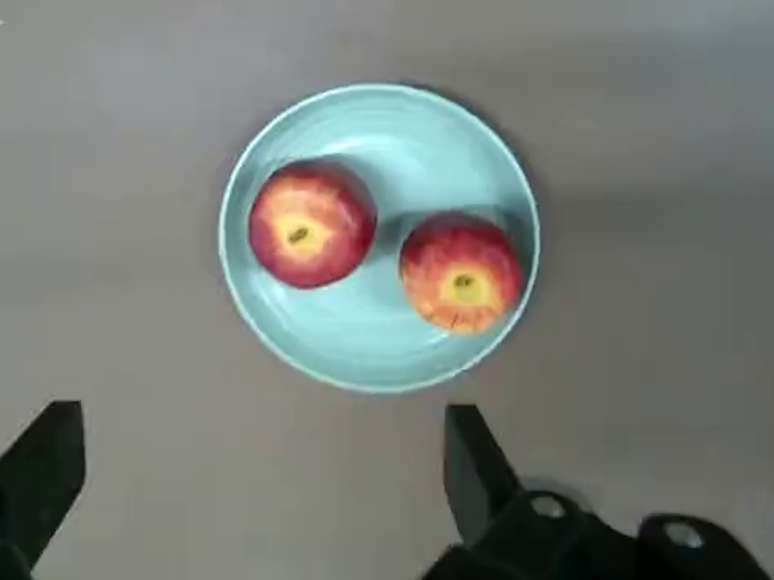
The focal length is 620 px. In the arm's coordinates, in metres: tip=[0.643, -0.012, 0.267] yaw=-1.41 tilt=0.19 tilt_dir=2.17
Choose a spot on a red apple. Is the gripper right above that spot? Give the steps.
Red apple: pixel (314, 211)
Going straight down, the gripper lands at: (351, 232)
Offset right in the picture ≈ -0.020 m
Offset up in the picture ≈ 0.011 m
Picture right, in the arm's axes = (cos(yaw), sin(yaw)) = (cos(-1.41), sin(-1.41)) = (0.160, -0.987)
Picture up, in the arm's axes = (-sin(yaw), cos(yaw)) = (0.987, 0.160)
Move = offset right * picture right + offset up * picture up = -0.020 * (0.160, -0.987) + 0.011 * (0.987, 0.160) = (0.008, 0.022) m
New position = tip + move = (0.643, -0.012) + (0.008, 0.022) = (0.651, 0.010) m
Length of the move = sqrt(0.008^2 + 0.022^2) = 0.023 m
Lined up (within 0.02 m)? 0.023 >= 0.02, so no
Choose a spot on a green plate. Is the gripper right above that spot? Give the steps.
Green plate: pixel (427, 156)
Going straight down, the gripper lands at: (351, 232)
Offset right in the picture ≈ 0.040 m
Offset up in the picture ≈ 0.036 m
Picture right, in the arm's axes = (cos(yaw), sin(yaw)) = (cos(-1.41), sin(-1.41)) = (0.160, -0.987)
Picture up, in the arm's axes = (-sin(yaw), cos(yaw)) = (0.987, 0.160)
Move = offset right * picture right + offset up * picture up = 0.040 * (0.160, -0.987) + 0.036 * (0.987, 0.160) = (0.042, -0.034) m
New position = tip + move = (0.643, -0.012) + (0.042, -0.034) = (0.685, -0.046) m
Length of the move = sqrt(0.042^2 + (-0.034)^2) = 0.054 m
Lined up (within 0.02 m)? 0.054 >= 0.02, so no
